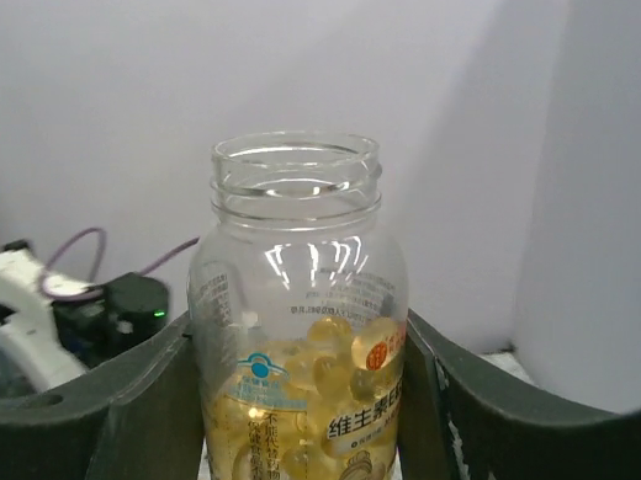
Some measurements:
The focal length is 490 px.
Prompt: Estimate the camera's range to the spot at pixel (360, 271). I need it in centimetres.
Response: The spot at pixel (360, 271) sits about 9.8 centimetres away.

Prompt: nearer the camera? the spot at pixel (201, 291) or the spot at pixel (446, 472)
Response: The spot at pixel (446, 472), it seems.

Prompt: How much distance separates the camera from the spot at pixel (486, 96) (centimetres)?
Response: It's about 77.0 centimetres away.

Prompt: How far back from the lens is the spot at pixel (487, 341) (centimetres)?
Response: It's roughly 100.4 centimetres from the lens.

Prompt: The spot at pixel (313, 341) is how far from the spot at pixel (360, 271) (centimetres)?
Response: Looks like 1.7 centimetres.

